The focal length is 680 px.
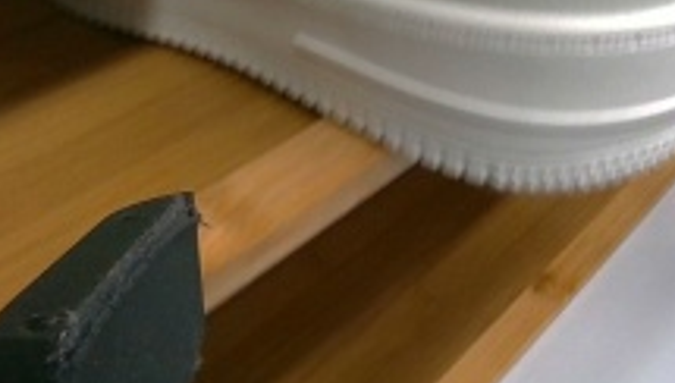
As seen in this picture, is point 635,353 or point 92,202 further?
point 635,353

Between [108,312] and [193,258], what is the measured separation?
0.072ft

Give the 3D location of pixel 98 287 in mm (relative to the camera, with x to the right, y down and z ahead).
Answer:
(-25, 10, 74)

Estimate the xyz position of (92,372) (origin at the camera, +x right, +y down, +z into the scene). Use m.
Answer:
(-0.024, 0.018, 0.071)

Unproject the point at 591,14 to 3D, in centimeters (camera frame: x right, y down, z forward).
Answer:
(5.1, -3.5, 13.1)

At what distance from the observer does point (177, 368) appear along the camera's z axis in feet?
0.299

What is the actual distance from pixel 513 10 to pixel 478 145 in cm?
3.0

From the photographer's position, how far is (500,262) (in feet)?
1.223

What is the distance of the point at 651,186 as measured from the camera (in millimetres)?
406

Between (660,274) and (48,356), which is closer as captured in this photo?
(48,356)

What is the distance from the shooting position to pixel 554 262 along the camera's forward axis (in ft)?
1.193

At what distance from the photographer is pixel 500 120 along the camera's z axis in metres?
0.141

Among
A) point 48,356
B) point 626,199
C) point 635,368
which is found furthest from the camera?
point 626,199

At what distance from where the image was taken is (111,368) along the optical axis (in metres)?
0.075

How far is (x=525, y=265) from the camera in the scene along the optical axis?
1.211 feet

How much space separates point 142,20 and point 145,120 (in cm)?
3.8

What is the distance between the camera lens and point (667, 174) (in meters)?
0.415

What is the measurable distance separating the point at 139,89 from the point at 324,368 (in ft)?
0.628

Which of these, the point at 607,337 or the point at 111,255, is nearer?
the point at 111,255

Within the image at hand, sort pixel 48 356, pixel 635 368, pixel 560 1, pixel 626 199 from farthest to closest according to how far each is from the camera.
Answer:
1. pixel 626 199
2. pixel 635 368
3. pixel 560 1
4. pixel 48 356

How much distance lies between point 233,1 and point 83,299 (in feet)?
0.376

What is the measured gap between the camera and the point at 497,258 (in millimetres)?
374

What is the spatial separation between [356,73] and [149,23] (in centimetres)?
7.1
